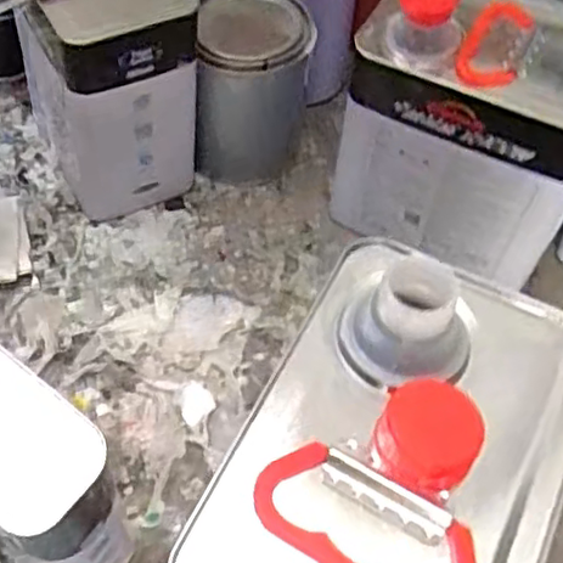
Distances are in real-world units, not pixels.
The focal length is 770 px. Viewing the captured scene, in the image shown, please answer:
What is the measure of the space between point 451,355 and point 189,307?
34.2 centimetres

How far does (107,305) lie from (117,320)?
1.5 centimetres

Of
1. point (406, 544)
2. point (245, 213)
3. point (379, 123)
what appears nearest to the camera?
point (406, 544)

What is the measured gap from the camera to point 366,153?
0.570 meters

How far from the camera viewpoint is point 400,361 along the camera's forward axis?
29.1cm

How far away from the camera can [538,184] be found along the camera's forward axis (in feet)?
1.696

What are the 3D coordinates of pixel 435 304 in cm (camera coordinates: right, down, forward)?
(5.3, 0.8, 28.2)

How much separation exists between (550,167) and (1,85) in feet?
1.683

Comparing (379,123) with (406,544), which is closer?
(406,544)

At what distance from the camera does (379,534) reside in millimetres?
268

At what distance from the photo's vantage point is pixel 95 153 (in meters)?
0.583

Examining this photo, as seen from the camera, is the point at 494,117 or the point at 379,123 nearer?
the point at 494,117

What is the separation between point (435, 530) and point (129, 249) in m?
0.420

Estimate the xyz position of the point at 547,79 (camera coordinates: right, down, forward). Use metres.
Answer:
(0.160, -0.124, 0.496)

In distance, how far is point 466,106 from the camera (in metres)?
0.491

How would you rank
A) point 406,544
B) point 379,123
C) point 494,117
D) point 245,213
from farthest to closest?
point 245,213, point 379,123, point 494,117, point 406,544

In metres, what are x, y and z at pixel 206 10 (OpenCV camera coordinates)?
(-0.061, -0.218, 0.608)

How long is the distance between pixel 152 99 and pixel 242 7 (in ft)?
0.408

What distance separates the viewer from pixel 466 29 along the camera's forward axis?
517 millimetres

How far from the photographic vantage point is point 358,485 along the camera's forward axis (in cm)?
27.1

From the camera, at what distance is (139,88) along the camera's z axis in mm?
537

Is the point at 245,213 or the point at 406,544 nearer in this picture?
the point at 406,544

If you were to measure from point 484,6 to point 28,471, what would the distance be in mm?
403
